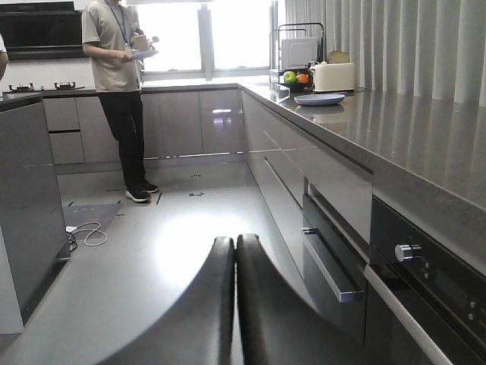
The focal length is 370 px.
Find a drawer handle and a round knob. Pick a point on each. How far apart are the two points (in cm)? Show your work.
Drawer handle: at (345, 289), depth: about 103.1 cm
Round knob: at (405, 252), depth: about 68.1 cm
Gap in the image plane: about 18.0 cm
Depth gap = 103.1 - 68.1 = 35.0 cm
Distance = sqrt(gap in the image plane^2 + depth gap^2) = sqrt(18.0^2 + 35.0^2) = 39.4 cm
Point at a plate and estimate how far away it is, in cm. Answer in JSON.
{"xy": [316, 99], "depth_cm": 160.8}
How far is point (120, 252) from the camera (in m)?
2.159
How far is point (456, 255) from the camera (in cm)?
56.3
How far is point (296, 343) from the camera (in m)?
0.062
